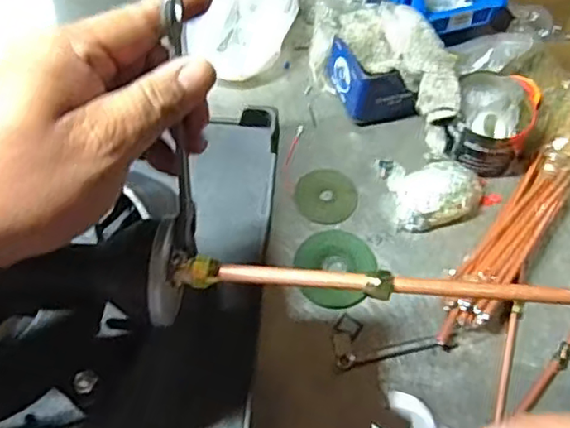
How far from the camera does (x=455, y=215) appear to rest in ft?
2.37

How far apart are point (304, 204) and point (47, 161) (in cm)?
55.9

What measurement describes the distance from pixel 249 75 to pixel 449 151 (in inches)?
12.11

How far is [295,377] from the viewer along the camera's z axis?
2.130 ft

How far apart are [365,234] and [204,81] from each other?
1.683 feet

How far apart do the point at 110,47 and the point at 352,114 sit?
0.59 m

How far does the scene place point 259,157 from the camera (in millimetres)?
404

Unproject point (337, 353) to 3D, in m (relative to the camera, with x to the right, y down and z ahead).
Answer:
(0.059, 0.150, 0.664)

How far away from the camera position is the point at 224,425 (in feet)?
1.10

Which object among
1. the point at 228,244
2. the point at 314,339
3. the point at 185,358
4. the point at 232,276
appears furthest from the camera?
the point at 314,339

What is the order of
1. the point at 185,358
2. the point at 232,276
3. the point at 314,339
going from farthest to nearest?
the point at 314,339
the point at 185,358
the point at 232,276

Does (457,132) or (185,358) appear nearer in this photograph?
(185,358)

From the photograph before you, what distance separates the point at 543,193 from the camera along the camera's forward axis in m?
0.71

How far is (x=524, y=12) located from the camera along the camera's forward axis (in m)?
1.78

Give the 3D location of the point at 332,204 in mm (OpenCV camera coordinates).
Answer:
(62, -14, 763)

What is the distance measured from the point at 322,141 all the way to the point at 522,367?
15.30 inches

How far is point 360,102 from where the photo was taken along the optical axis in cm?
77.7

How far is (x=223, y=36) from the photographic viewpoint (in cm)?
87.5

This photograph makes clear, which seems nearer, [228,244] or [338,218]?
[228,244]

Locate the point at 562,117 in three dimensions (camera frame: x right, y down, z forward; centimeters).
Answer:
(38.1, -13.3, 77.2)

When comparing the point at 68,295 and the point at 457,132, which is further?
the point at 457,132

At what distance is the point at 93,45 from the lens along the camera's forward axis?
0.751 ft

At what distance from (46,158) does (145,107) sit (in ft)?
0.14
